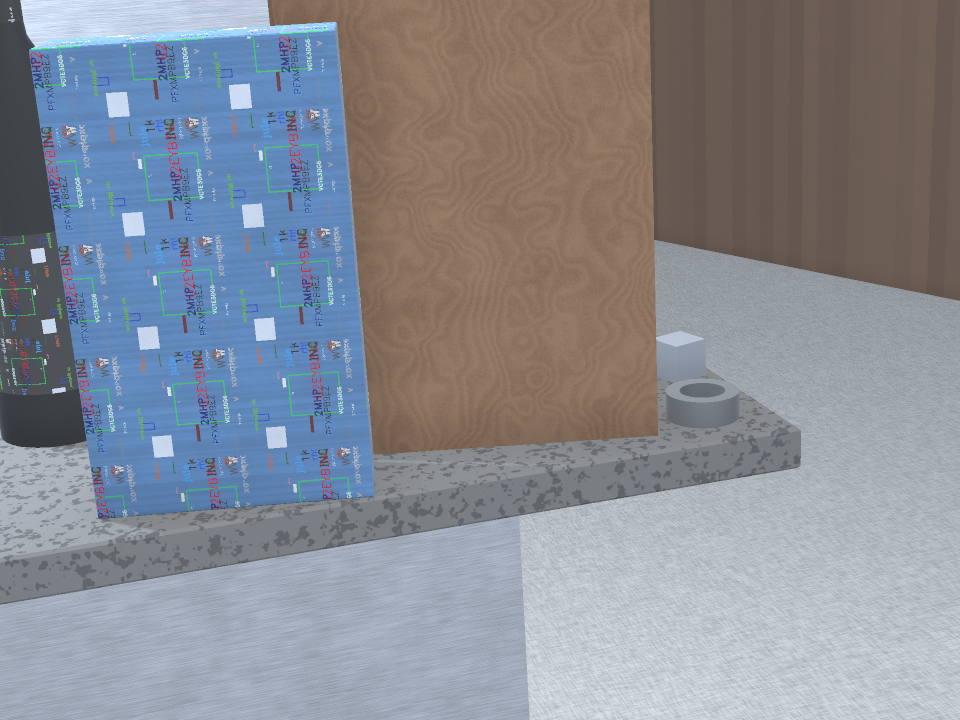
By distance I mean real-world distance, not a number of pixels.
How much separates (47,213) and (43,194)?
0.044 feet

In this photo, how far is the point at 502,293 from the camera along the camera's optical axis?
0.952m

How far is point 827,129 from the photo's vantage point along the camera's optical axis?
4865 mm

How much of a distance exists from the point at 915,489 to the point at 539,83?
2516mm

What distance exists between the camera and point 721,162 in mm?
5282

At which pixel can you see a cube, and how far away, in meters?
[680, 356], 1.084 meters

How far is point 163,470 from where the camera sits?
35.24 inches

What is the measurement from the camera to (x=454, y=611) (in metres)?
1.772

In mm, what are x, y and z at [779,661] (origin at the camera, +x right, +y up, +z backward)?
(525, -529, -2525)

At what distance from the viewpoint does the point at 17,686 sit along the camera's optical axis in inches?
64.57

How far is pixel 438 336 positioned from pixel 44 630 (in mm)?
879

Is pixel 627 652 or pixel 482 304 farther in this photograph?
pixel 627 652

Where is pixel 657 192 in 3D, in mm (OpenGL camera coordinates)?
(689, 650, -5583)

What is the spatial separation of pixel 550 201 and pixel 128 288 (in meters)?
0.273

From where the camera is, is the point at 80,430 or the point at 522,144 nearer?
the point at 522,144

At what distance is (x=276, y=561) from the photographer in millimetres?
1687

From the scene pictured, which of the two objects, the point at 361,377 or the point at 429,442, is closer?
the point at 361,377

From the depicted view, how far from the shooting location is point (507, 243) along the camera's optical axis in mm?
942
